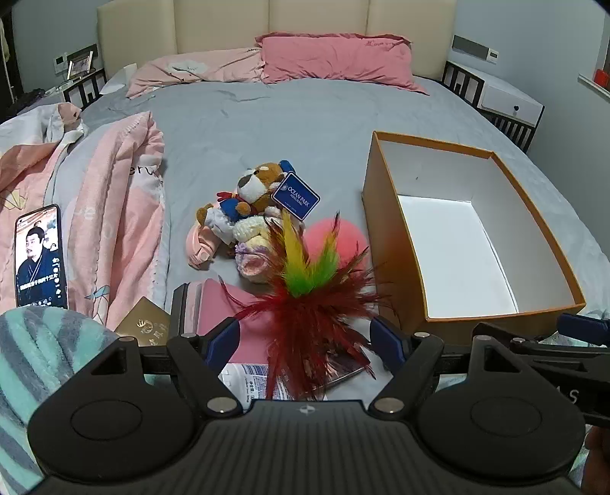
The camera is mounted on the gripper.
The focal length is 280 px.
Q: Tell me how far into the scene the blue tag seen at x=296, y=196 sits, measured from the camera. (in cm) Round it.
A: approx. 32 centimetres
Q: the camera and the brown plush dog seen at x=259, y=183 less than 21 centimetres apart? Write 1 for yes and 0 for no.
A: 0
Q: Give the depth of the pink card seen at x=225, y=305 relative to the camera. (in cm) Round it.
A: approx. 23 centimetres
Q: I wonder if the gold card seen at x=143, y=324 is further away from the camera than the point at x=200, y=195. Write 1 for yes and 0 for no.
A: 0
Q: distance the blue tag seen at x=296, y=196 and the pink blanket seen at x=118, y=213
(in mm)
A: approx. 231 millimetres
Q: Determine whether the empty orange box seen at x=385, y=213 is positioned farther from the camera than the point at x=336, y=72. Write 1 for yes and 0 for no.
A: 0
